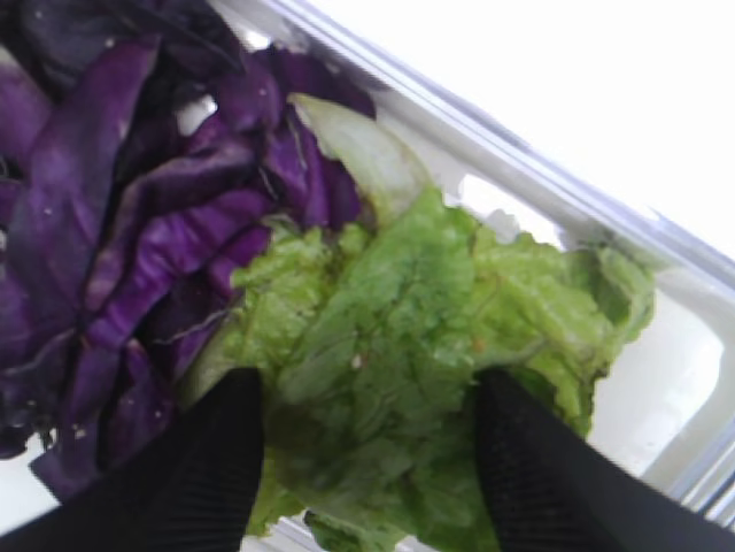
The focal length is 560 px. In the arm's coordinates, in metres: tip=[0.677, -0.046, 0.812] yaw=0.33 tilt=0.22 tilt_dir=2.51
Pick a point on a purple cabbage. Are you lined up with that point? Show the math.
Purple cabbage: pixel (128, 230)
Spot straight below the gripper: (369, 414)
Error right in the picture ≈ -0.055 m
Error up in the picture ≈ 0.037 m
Picture right, in the arm's axes = (cos(yaw), sin(yaw)) = (cos(0.33), sin(0.33)) = (0.946, 0.324)
Picture up, in the arm's axes = (-sin(yaw), cos(yaw)) = (-0.324, 0.946)
Move = error right × picture right + error up × picture up = -0.055 × (0.946, 0.324) + 0.037 × (-0.324, 0.946) = (-0.064, 0.017) m
New position = tip + move = (0.677, -0.046) + (-0.064, 0.017) = (0.613, -0.029) m
Distance to move = √((-0.064)² + 0.017²) = 0.066 m
Lined up (within 0.02 m)? 0.066 ≥ 0.02, so no
